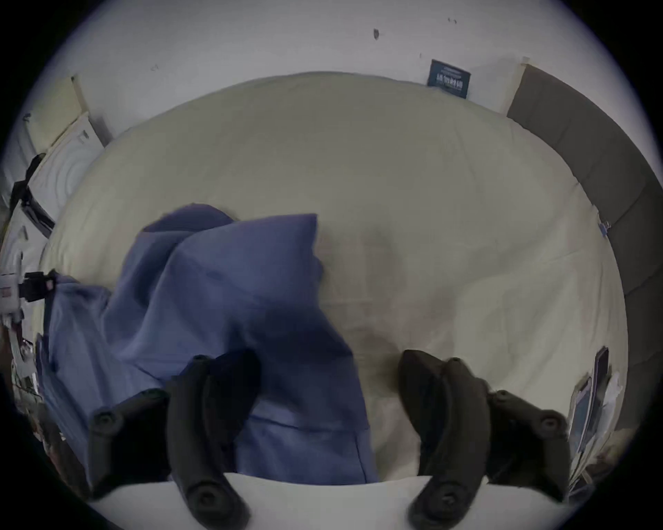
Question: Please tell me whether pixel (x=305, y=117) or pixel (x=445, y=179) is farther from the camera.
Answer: Pixel (x=305, y=117).

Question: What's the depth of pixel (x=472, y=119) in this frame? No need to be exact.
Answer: 28 cm.

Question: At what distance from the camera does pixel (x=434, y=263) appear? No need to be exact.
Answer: 12 cm.

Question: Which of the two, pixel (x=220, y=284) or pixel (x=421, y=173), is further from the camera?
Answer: Pixel (x=421, y=173).

